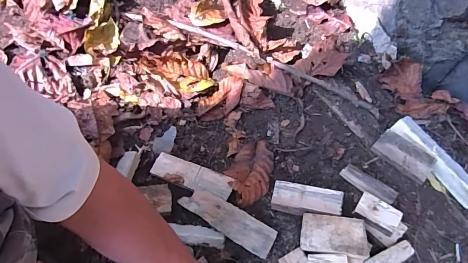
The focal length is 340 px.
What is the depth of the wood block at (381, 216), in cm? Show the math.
Edges: (358, 201), (398, 225)
Real span ≈ 7.6 cm
Apparent span = √((398 − 358)² + (225 − 201)²) = 47 px
Depth = focal length × real span / apparent span = 340 × 7.6 / 47 = 55.0 cm
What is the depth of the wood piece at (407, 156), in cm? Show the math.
Edges: (379, 137), (430, 173)
Real span ≈ 11.4 cm
Apparent span = √((430 − 379)² + (173 − 137)²) = 62 px
Depth = focal length × real span / apparent span = 340 × 11.4 / 62 = 62.5 cm
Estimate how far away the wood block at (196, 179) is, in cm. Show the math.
Edges: (154, 162), (232, 190)
Real span ≈ 14.9 cm
Apparent span = √((232 − 154)² + (190 − 162)²) = 83 px
Depth = focal length × real span / apparent span = 340 × 14.9 / 83 = 61.0 cm
